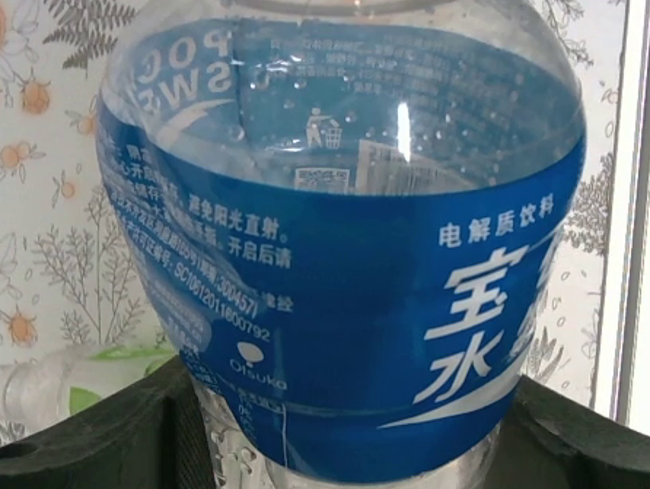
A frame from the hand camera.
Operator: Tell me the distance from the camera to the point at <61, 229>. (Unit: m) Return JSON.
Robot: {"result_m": 0.345}
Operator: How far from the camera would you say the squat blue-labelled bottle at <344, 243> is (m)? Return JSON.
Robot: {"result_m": 0.060}
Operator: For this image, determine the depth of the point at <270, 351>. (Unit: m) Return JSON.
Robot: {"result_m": 0.069}
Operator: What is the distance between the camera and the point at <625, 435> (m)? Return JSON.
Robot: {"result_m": 0.078}
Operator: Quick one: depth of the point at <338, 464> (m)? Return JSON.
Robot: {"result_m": 0.078}
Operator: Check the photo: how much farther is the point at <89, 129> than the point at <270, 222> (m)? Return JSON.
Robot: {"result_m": 0.283}
